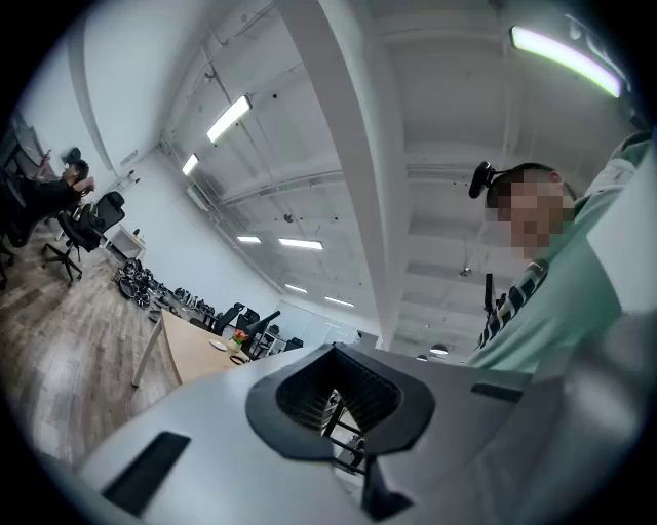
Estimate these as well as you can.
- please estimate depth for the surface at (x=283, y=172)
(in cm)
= 276
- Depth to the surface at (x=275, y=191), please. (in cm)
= 325
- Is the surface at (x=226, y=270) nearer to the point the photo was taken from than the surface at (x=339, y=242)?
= No
